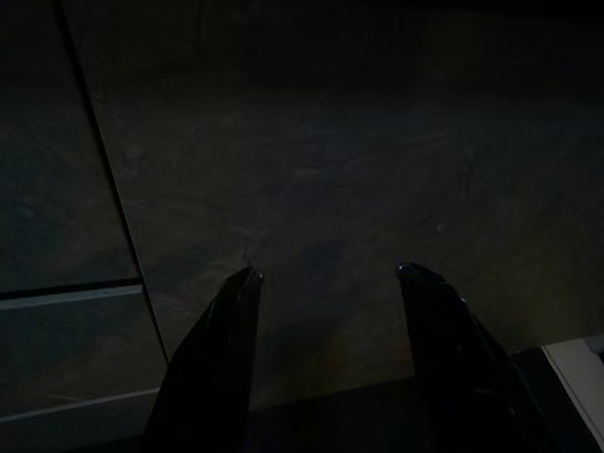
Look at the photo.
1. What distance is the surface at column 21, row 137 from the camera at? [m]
0.148 meters
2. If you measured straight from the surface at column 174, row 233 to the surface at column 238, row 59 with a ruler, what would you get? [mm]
98 millimeters
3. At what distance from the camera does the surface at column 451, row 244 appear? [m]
0.268 meters
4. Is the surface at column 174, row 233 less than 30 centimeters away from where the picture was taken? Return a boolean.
true
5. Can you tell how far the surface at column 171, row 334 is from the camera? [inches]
10.6 inches
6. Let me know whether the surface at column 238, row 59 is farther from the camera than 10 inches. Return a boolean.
false
